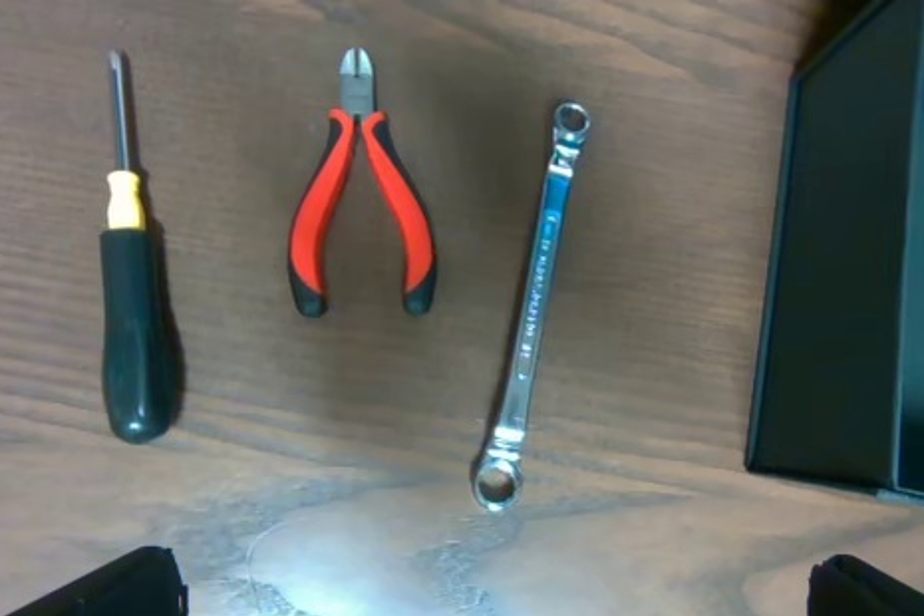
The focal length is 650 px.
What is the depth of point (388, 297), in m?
0.255
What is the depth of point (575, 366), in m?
0.262
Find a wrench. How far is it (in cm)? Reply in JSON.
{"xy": [497, 469], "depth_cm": 24.9}
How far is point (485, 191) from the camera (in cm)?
26.6
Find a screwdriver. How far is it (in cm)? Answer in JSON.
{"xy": [140, 350], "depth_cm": 22.2}
